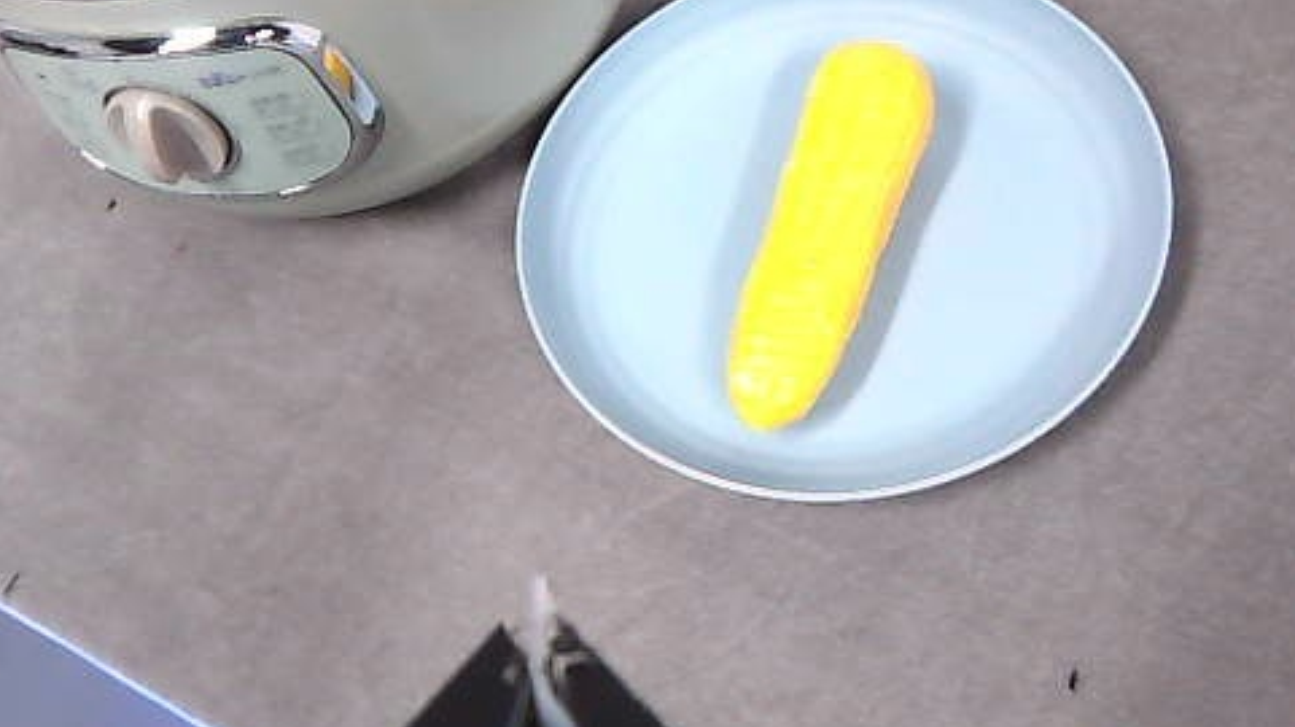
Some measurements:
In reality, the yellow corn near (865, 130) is 34mm wide.
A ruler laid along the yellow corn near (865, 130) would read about 128mm.
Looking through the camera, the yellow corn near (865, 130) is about 373mm away.
